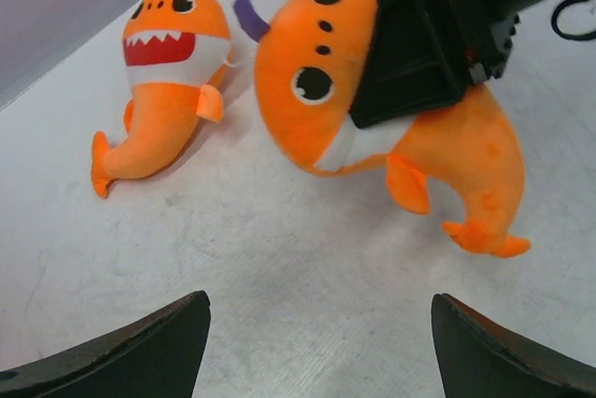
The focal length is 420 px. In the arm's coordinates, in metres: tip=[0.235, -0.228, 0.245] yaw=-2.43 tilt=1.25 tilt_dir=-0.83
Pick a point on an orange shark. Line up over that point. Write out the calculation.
Orange shark: pixel (176, 42)
Going straight down, the gripper lands at: (351, 367)
Gap right in the picture ≈ -0.162 m
Gap up in the picture ≈ 0.287 m
Picture right, in the arm's axes = (cos(yaw), sin(yaw)) = (cos(-2.43), sin(-2.43)) = (-0.757, -0.653)
Picture up, in the arm's axes = (-sin(yaw), cos(yaw)) = (0.653, -0.757)
Move = gap right * picture right + gap up * picture up = -0.162 * (-0.757, -0.653) + 0.287 * (0.653, -0.757) = (0.310, -0.111) m
New position = tip + move = (0.235, -0.228) + (0.310, -0.111) = (0.545, -0.339) m
Distance to move = sqrt(0.310^2 + (-0.111)^2) = 0.329 m
Lined up before the move (within 0.02 m)? 0.329 >= 0.02, so no
